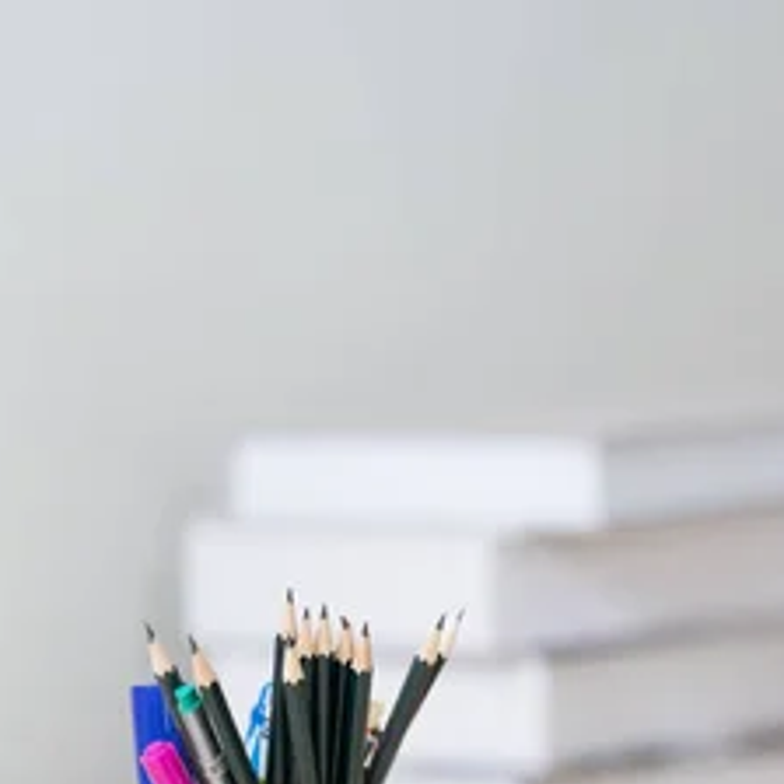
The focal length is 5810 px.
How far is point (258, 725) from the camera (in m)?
1.951
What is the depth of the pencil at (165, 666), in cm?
193.1
